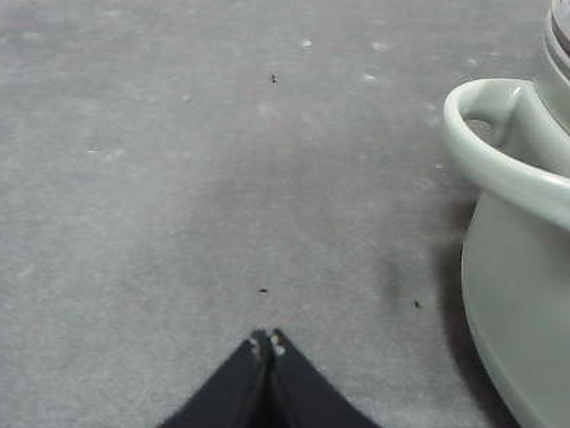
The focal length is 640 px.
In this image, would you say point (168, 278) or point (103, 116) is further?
point (103, 116)

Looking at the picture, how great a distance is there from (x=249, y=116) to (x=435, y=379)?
24.3 cm

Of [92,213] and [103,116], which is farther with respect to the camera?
[103,116]

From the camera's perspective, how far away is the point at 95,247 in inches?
12.68

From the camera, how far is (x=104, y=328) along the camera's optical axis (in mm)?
277

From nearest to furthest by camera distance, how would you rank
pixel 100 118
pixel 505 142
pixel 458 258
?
pixel 505 142
pixel 458 258
pixel 100 118

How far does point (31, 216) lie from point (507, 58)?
41.0 cm

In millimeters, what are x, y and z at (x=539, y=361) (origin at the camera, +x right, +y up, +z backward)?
(85, -49, -216)

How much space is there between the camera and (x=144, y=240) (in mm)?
328

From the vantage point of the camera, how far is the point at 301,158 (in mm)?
403

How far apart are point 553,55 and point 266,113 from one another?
0.865ft

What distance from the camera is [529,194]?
18.0cm

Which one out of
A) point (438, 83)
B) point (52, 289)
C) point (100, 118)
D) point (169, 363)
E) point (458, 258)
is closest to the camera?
point (169, 363)

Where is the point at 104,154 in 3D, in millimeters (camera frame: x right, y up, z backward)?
(-112, 37, -396)

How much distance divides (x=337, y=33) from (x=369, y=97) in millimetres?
134

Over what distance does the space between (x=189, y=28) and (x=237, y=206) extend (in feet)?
0.913

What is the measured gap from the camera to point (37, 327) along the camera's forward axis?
0.904 feet

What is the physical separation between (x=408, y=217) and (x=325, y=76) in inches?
7.45

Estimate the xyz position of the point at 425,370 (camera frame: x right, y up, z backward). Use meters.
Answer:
(0.059, -0.066, -0.269)

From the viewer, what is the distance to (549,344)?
0.211 metres

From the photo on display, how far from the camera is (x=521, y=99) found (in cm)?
21.3

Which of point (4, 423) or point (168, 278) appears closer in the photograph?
point (4, 423)

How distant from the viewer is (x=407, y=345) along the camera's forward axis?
27.9 cm
